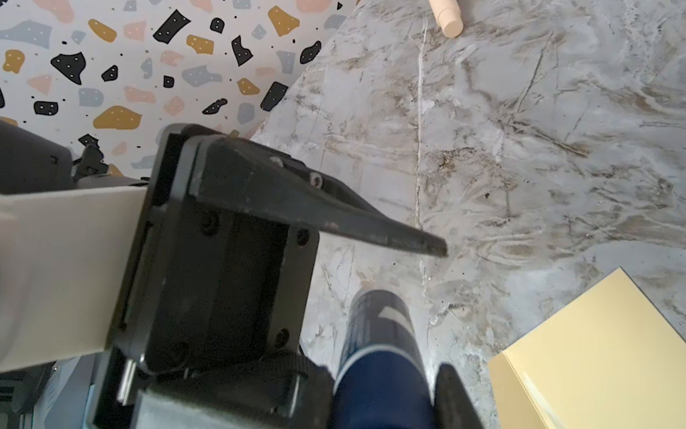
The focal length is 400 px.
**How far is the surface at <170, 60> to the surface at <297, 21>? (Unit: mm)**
About 208 millimetres

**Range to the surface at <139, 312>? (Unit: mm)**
About 140 millimetres

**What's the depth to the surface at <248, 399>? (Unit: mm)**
About 133 millimetres

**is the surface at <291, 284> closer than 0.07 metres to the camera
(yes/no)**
No

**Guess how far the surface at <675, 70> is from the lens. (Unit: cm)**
About 29.5 centimetres

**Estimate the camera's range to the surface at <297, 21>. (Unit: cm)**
About 65.7 centimetres

